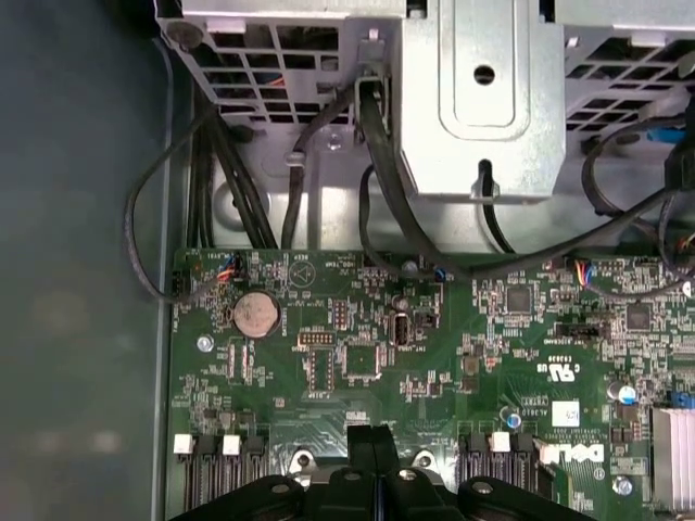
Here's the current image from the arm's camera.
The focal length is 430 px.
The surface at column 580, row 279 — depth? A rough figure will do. 0.19 m
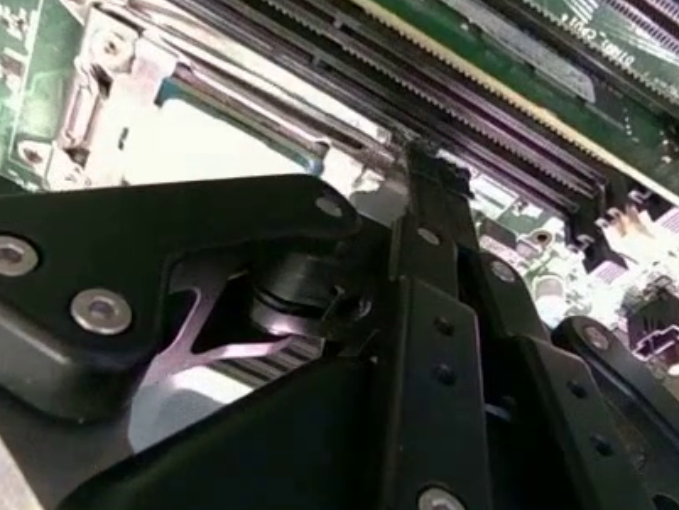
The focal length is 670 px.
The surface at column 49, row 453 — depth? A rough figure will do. 0.07 m
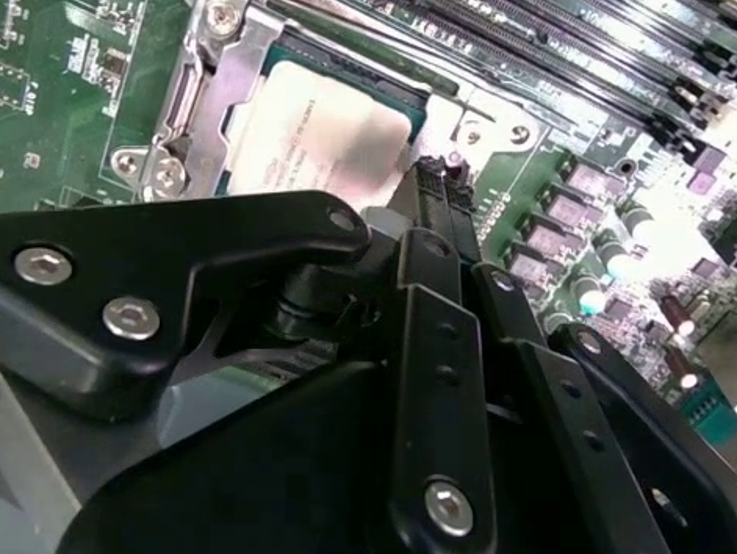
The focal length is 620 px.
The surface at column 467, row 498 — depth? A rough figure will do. 0.07 m
